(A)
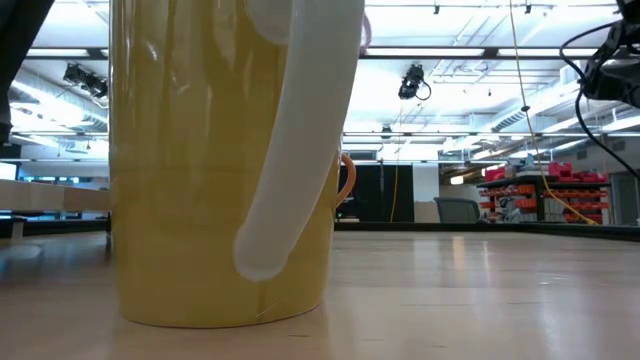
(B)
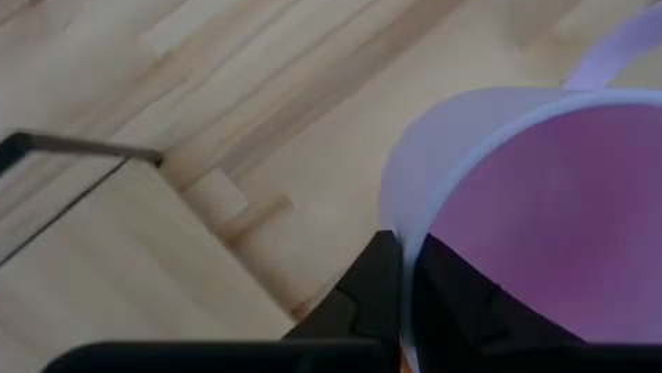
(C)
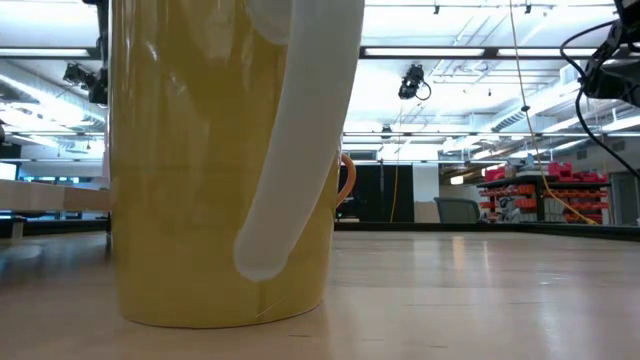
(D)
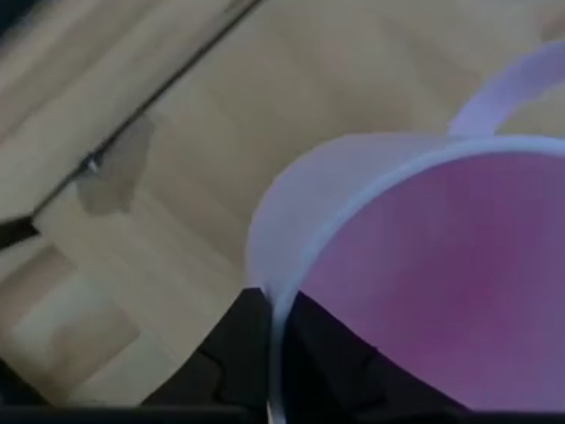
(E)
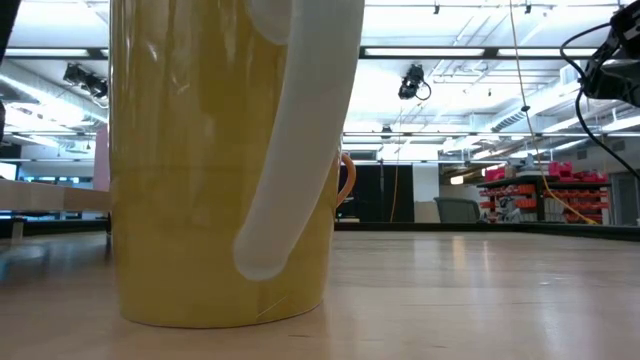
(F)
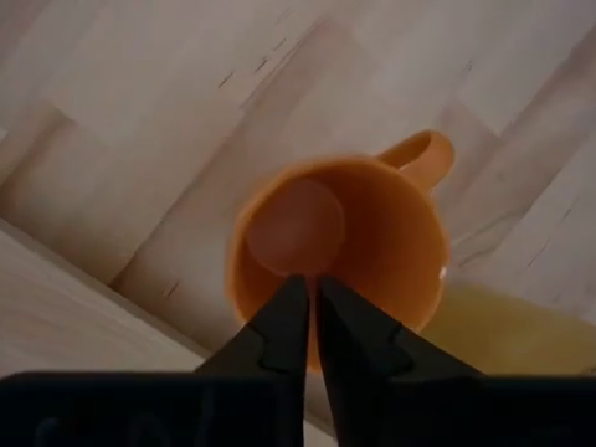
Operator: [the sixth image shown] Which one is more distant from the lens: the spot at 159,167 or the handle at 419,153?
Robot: The spot at 159,167 is farther.
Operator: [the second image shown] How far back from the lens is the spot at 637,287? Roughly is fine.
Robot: Maybe 12 centimetres.
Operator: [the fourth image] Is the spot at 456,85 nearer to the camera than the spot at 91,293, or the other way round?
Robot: The spot at 456,85 is closer.
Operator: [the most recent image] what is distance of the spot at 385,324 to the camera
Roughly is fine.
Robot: Somewhere near 8 centimetres.
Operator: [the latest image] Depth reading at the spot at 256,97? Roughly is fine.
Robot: The spot at 256,97 sits about 23 centimetres away.
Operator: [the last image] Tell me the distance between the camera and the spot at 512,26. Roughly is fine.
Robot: It's roughly 26 centimetres from the lens.
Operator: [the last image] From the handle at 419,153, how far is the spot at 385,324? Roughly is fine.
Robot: About 12 centimetres apart.
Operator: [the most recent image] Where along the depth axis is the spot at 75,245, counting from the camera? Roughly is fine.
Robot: Close to 23 centimetres.
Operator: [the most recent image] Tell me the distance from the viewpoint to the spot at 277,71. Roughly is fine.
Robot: It's 23 centimetres away.
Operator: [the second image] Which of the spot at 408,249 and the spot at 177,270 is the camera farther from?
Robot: The more distant is the spot at 177,270.
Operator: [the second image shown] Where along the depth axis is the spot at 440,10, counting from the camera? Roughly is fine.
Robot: I'd estimate 39 centimetres.
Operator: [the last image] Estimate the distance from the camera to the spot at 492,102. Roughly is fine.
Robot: About 27 centimetres.
